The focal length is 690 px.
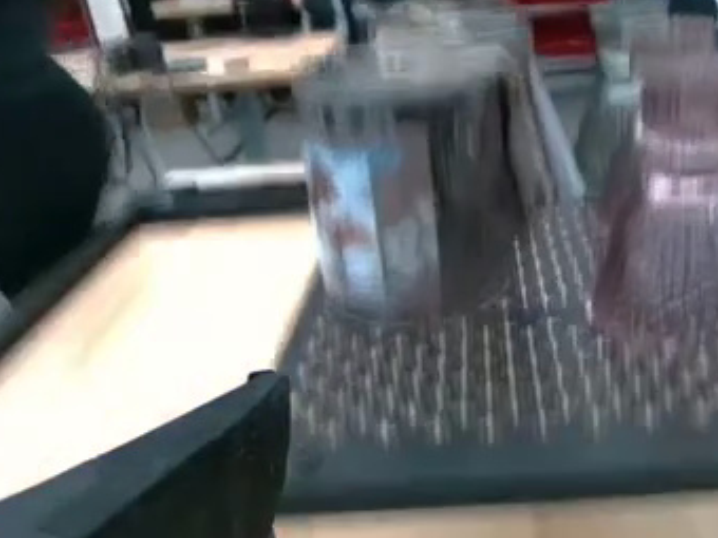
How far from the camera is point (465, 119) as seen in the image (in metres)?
0.239

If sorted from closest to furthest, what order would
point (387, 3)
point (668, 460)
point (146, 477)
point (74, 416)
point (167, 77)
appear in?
point (146, 477) → point (668, 460) → point (74, 416) → point (387, 3) → point (167, 77)

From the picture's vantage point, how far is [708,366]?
8.15 inches

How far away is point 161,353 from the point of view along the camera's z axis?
1.796ft

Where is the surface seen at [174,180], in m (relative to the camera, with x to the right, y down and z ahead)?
(-0.218, -0.107, 0.886)

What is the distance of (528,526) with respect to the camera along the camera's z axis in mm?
336

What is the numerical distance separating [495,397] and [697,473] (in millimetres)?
66

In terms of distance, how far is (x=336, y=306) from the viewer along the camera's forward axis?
0.277 m

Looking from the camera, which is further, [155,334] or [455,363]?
[155,334]

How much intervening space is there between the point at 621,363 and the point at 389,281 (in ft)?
0.286

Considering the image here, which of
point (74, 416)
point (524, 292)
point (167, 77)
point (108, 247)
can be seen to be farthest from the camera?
point (167, 77)

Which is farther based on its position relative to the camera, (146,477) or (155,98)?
(155,98)

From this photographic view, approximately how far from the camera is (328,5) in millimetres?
3334

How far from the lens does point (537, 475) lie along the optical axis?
18.1 centimetres

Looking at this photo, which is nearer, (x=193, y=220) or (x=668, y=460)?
(x=668, y=460)

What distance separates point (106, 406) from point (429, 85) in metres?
0.363

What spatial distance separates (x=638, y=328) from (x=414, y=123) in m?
0.108

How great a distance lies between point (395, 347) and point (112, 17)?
8.117 feet

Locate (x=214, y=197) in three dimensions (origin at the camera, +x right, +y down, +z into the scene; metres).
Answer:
(-0.159, -0.081, 0.823)

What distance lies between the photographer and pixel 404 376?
0.233 m

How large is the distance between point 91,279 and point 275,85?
5.039ft

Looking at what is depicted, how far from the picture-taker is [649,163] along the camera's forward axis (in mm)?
223

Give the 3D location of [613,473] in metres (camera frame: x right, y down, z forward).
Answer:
(0.069, 0.056, 0.176)
